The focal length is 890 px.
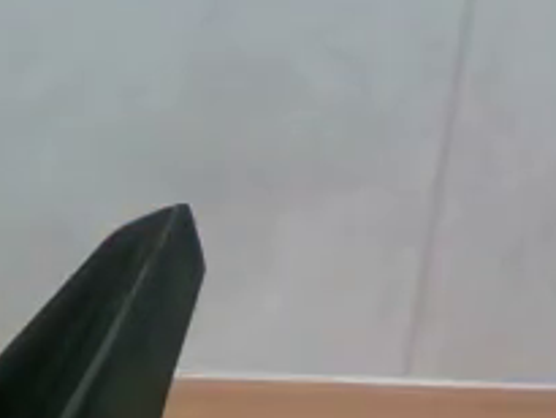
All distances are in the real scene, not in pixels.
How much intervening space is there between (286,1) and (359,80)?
8.0 cm

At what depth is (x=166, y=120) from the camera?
697mm

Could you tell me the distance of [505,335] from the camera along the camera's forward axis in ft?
2.624

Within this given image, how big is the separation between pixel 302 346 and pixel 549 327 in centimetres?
23.4

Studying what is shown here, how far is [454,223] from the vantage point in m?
0.744

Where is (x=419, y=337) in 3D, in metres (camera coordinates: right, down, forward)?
(0.132, 0.120, 0.798)

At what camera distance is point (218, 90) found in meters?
0.687

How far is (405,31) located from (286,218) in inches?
7.17

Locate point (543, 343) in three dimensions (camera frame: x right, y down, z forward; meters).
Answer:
(0.256, 0.129, 0.807)

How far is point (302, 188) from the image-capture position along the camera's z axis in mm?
726

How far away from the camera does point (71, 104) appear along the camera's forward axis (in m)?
0.690

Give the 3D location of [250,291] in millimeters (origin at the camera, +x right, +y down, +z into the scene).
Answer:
(-19, 72, 770)

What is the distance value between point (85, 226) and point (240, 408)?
19.0 centimetres

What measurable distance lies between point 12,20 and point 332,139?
0.240 m

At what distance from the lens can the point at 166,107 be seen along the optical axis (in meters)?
0.691

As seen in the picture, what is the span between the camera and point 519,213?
74.1cm

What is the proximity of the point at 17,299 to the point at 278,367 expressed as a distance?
22.4 centimetres

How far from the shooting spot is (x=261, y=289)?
76.8 cm
